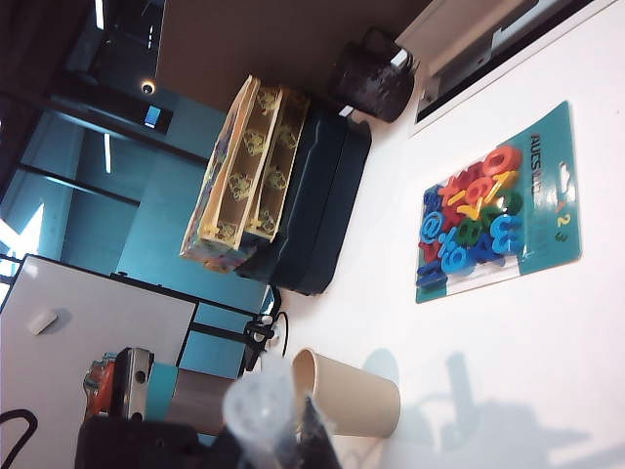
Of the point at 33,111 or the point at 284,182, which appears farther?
the point at 33,111

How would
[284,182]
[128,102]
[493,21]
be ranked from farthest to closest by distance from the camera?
[128,102] > [284,182] > [493,21]

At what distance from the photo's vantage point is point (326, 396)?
1.230 feet

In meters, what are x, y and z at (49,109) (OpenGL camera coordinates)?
(-1.903, 0.871, -3.156)

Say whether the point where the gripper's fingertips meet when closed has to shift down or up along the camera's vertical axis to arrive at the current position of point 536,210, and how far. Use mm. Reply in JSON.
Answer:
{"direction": "up", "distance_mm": 54}

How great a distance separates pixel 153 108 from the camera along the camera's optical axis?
135.47 inches

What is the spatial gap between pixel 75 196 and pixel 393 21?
317.7 cm

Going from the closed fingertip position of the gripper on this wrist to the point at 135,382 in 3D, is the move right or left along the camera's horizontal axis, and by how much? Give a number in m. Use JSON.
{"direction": "left", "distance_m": 0.082}

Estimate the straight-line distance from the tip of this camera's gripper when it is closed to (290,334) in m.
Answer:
0.664

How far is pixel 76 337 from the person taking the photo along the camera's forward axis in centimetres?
199.0

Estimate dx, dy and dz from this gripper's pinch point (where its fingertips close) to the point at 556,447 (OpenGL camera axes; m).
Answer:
(0.150, -0.090, -0.168)

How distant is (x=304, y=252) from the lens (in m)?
0.634

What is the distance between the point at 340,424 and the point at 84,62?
12.603ft

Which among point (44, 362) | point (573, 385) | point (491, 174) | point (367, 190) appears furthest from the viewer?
point (44, 362)

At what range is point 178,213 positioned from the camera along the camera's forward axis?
9.937ft

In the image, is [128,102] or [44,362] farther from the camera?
[128,102]

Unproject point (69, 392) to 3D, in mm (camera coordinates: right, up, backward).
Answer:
(-1075, -689, -1930)

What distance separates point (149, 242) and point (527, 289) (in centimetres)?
288.5

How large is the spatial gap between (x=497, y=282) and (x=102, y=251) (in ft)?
10.699

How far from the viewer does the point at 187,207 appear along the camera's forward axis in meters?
3.059

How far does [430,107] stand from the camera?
547mm

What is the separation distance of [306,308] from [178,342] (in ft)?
5.442

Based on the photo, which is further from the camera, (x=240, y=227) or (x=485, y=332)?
(x=240, y=227)

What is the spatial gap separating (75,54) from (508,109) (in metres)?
3.843

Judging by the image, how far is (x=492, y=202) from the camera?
1.202ft

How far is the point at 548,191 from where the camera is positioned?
33.0 cm

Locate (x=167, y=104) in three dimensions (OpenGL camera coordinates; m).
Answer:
(-1.207, 1.032, -3.569)
